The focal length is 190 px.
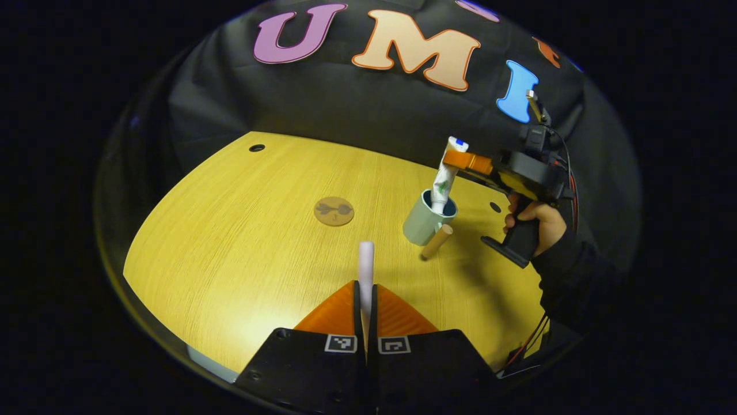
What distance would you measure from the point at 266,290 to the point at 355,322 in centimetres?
22.2

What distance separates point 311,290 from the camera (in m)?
0.26

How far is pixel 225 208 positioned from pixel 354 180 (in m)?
0.34

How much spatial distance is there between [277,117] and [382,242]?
581 mm

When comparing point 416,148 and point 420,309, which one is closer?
point 420,309

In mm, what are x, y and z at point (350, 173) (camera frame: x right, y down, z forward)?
(-49, -123, 520)

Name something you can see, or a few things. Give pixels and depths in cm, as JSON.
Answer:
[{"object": "pale blue-grey cup", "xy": [423, 221], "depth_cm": 33.9}, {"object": "wooden handle", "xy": [436, 242], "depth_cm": 30.4}, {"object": "white toothpaste tube", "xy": [444, 179], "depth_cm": 29.4}, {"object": "pale toothbrush handle", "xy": [365, 265], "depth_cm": 13.8}, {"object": "wooden desktop", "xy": [247, 253], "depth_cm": 26.6}, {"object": "round brown coaster", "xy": [334, 210], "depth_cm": 39.8}]

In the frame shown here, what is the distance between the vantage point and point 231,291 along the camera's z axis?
206 mm

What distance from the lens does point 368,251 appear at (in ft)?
0.46

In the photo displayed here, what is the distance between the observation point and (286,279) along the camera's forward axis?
0.844ft

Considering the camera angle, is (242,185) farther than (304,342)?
Yes

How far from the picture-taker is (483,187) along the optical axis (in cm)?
70.4

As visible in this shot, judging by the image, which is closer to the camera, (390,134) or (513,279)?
(513,279)

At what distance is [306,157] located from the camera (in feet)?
1.72

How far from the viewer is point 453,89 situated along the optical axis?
0.41m

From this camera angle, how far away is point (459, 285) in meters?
0.32

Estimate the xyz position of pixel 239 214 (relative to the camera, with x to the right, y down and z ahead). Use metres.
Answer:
(-0.264, 0.008, 0.314)

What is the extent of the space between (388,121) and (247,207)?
503 mm
